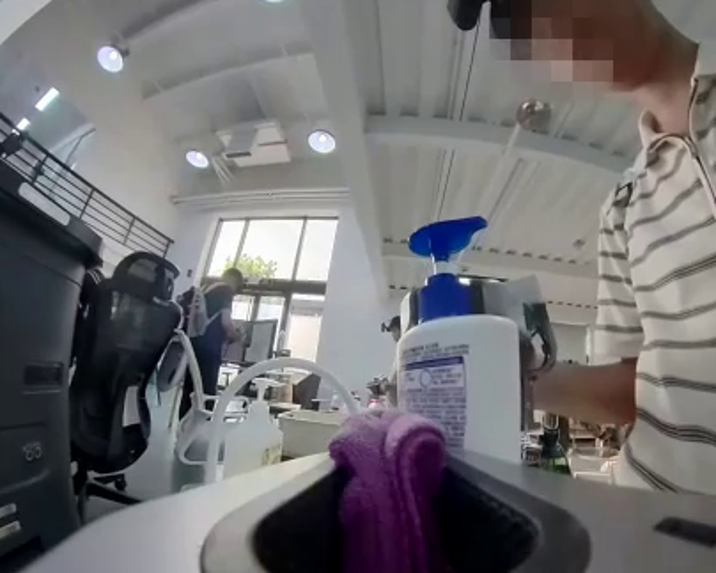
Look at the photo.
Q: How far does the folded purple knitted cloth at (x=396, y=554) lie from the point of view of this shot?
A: 2.2 inches
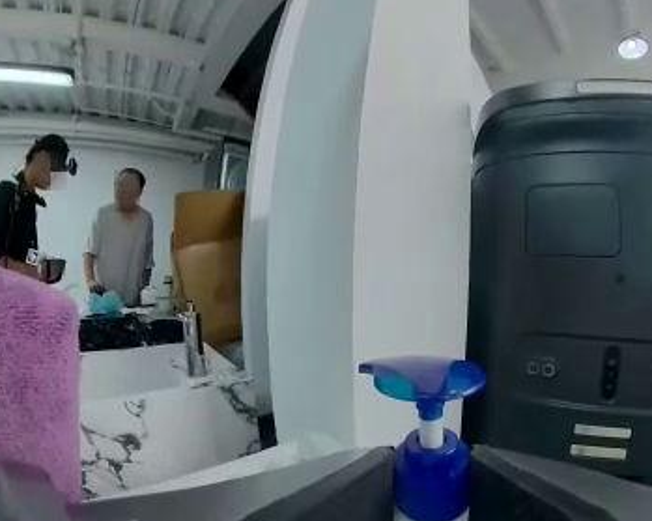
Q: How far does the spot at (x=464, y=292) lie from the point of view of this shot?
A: 15.7 inches
